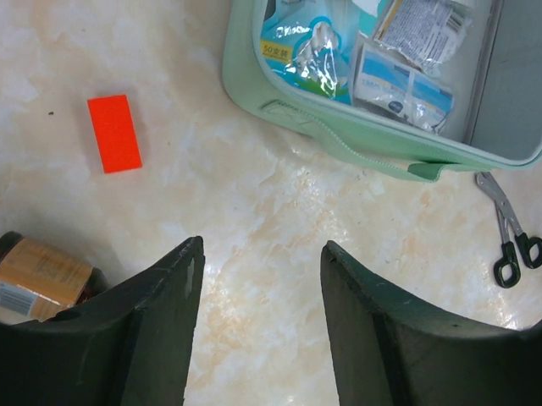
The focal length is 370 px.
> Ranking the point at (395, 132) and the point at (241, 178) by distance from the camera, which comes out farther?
the point at (241, 178)
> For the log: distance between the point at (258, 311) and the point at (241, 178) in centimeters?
about 11.5 cm
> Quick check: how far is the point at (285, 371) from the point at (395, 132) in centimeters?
about 22.5 cm
